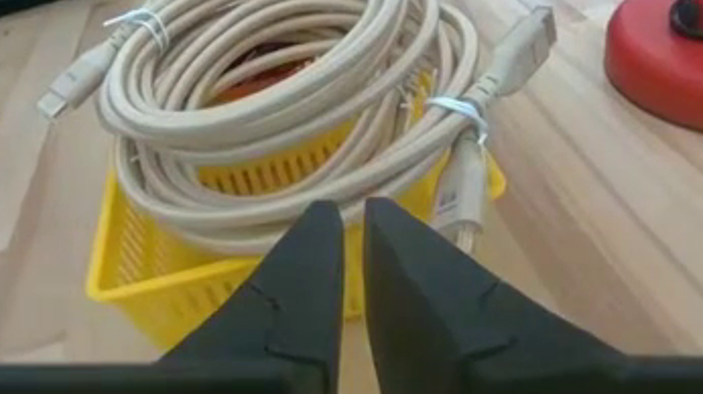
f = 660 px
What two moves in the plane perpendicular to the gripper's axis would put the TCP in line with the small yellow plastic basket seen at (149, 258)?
Left: 70 mm, then down: 96 mm.
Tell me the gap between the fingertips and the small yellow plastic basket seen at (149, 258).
183 mm.
